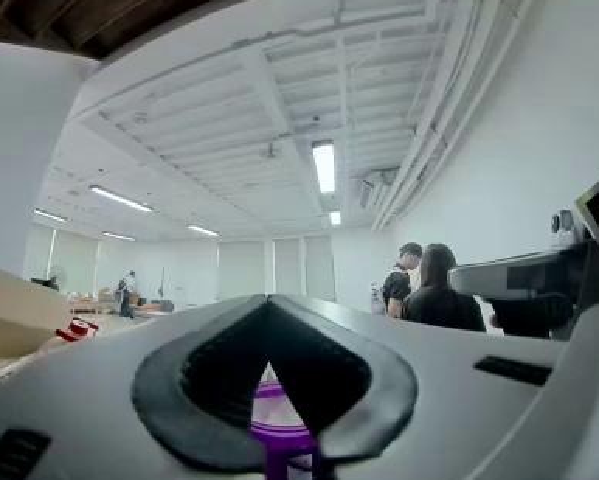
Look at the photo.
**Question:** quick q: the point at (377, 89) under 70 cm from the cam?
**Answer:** no

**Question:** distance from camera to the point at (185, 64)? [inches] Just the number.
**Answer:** 38.5

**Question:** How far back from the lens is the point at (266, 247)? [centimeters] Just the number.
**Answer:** 482.1

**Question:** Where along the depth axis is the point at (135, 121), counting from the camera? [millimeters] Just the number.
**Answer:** 1688

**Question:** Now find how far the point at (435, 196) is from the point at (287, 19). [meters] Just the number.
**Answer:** 2.745

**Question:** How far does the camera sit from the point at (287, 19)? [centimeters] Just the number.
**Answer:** 80.1

